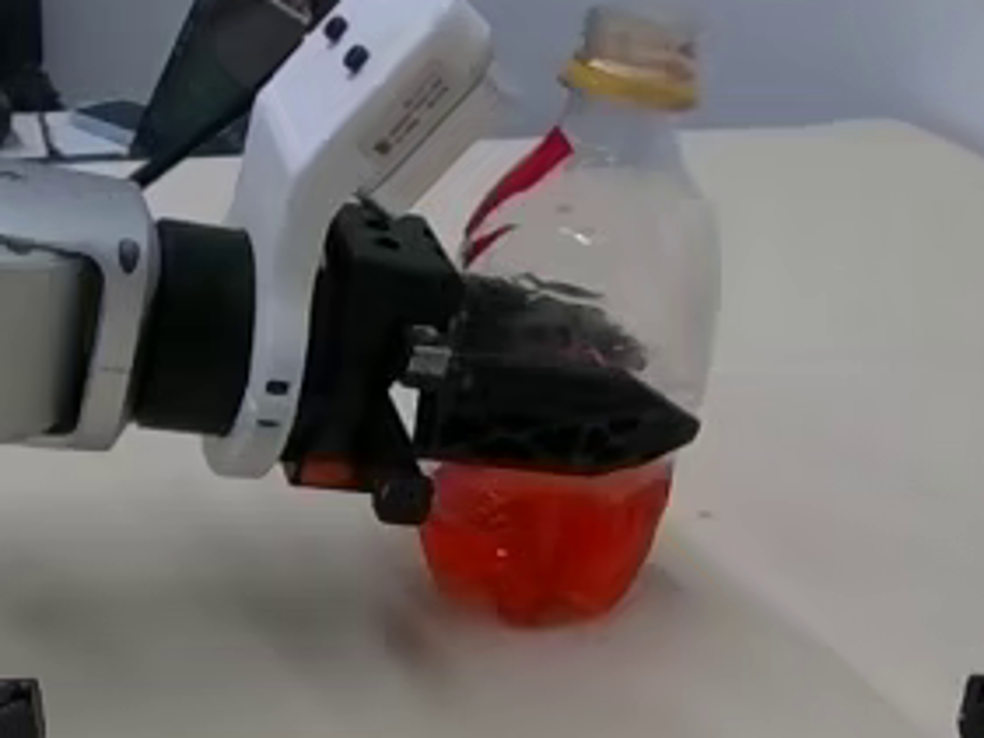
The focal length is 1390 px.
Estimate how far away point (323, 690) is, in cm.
33.8
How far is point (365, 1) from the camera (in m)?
0.29
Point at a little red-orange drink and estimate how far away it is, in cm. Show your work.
Pixel: (541, 526)
Edges: (421, 545), (653, 541)
Size in the image = √((653 - 421)² + (545 - 541)²) = 232 px
Actual size ≈ 6.1 cm
Depth = focal length × actual size / size in the image = 1390 × 6.1 / 232 = 36.5 cm
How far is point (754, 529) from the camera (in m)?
0.41
